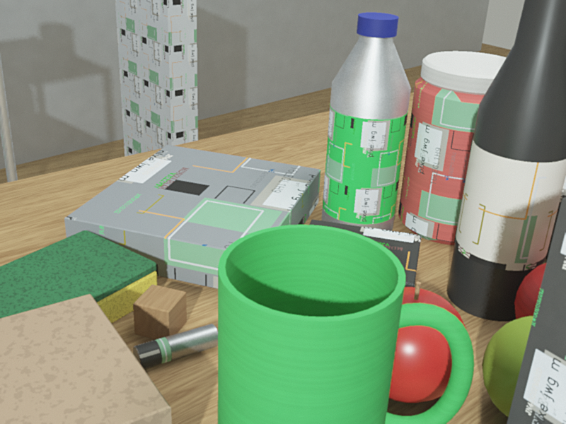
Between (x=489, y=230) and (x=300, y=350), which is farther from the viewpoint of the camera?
(x=489, y=230)

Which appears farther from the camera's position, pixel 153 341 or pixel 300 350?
pixel 153 341

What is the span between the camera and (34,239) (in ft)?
1.75

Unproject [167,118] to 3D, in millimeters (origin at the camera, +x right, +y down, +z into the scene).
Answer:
(-295, -239, 1740)

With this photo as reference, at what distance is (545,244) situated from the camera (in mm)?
442

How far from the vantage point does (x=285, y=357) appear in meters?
0.27

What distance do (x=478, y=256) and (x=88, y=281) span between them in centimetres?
25.1

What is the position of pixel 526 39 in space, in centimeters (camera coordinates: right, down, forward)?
(14.2, -10.0, 39.8)

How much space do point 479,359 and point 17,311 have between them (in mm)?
279

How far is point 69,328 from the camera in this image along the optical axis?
34.5 cm

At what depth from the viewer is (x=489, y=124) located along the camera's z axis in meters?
0.41

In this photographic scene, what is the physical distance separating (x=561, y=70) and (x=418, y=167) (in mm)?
161

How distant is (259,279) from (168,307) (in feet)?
0.33

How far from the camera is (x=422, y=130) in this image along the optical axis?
0.53 meters

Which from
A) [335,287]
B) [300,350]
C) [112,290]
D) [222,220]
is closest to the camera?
[300,350]

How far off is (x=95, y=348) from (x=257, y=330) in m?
0.10

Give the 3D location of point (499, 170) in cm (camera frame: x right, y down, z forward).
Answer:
(13.2, -2.5, 41.8)

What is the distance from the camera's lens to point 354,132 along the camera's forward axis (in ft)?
1.69

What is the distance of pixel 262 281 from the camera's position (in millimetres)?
336

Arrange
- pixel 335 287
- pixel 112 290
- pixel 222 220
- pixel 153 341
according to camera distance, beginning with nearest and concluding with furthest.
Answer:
pixel 335 287 → pixel 153 341 → pixel 112 290 → pixel 222 220

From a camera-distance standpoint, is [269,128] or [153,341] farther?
[269,128]

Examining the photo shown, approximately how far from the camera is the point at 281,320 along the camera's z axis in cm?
26.3

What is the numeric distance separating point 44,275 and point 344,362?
24.0cm
